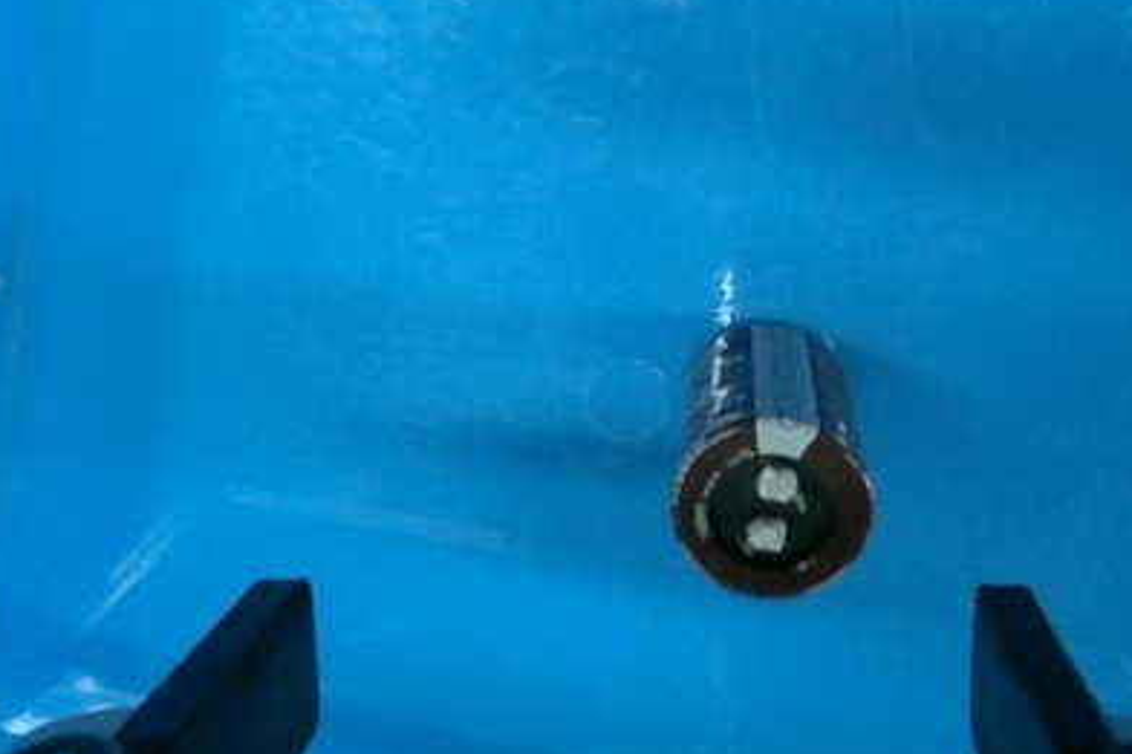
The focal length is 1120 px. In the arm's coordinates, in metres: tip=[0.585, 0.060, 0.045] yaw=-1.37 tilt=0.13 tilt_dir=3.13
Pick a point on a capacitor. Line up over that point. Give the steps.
Capacitor: pixel (772, 504)
Spot straight below the gripper: (666, 499)
Offset right in the image ≈ 0.019 m
Offset up in the image ≈ 0.020 m
Image right, in the arm's axes = (cos(yaw), sin(yaw)) = (cos(-1.37), sin(-1.37)) = (0.199, -0.980)
Image up, in the arm's axes = (-sin(yaw), cos(yaw)) = (0.980, 0.199)
Move = offset right · image right + offset up · image up = 0.019 · (0.199, -0.980) + 0.020 · (0.980, 0.199) = (0.023, -0.015) m
Goal = tip + move = (0.585, 0.060) + (0.023, -0.015) = (0.608, 0.045) m
Distance to move = √(0.023² + (-0.015)²) = 0.027 m
Lined up before the move (within 0.02 m)? 0.027 ≥ 0.02, so no
